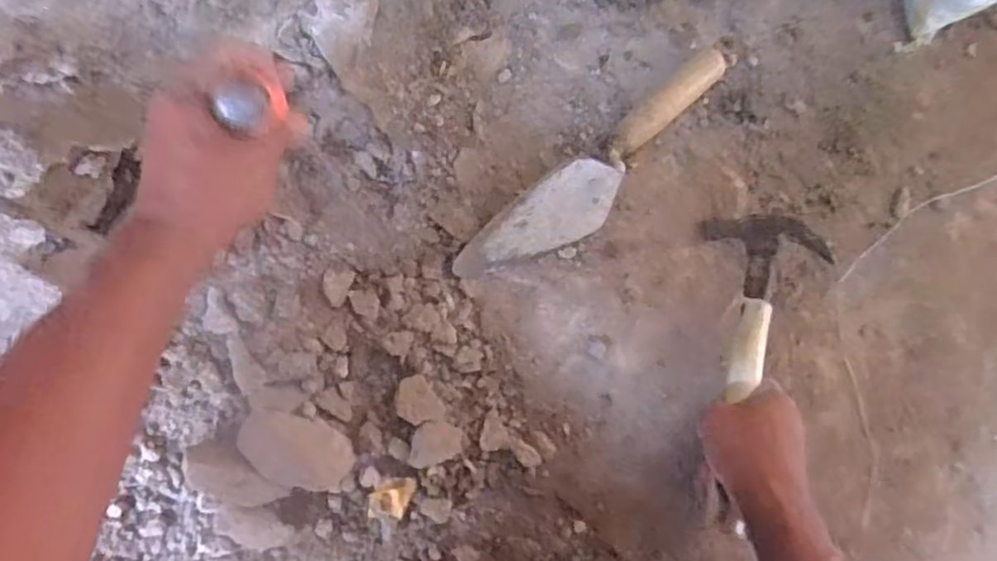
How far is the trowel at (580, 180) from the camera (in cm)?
57.7
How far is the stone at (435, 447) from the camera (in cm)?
55.9
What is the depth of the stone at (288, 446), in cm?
52.1
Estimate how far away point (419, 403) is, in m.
0.542
